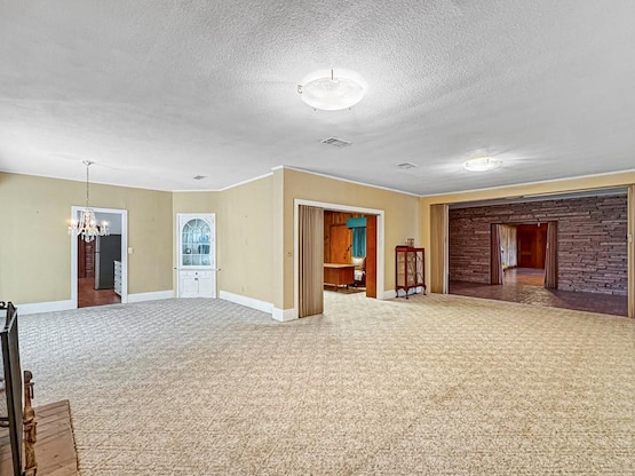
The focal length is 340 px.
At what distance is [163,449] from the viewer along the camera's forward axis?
7.45 feet

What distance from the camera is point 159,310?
6.79 m

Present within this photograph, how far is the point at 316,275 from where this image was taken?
248 inches

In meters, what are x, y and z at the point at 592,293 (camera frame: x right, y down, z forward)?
(7.43, 1.50, 8.75)

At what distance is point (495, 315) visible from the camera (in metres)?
6.11

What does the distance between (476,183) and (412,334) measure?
13.1 feet

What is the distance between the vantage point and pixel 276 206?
5907 mm

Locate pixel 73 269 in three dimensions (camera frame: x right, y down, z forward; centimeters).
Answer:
(-502, 66, 710)

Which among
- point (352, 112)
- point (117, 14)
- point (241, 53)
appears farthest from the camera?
point (352, 112)

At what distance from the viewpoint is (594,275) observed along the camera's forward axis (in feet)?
29.0

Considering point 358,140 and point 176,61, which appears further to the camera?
point 358,140

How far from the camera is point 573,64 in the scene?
2.42 m

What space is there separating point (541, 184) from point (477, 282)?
511cm

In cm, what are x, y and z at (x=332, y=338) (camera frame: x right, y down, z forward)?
(22, 144, 479)

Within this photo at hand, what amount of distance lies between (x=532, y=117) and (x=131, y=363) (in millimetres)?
5149

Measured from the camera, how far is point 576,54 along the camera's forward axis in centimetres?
228

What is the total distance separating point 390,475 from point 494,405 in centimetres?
133

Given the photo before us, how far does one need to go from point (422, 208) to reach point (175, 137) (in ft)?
21.8

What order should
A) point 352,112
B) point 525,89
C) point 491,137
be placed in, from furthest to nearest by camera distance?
point 491,137, point 352,112, point 525,89

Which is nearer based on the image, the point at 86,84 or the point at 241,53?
the point at 241,53

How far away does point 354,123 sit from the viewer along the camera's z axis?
367 centimetres

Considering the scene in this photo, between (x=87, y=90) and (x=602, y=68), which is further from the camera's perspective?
(x=87, y=90)

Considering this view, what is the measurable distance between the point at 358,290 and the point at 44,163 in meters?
7.37
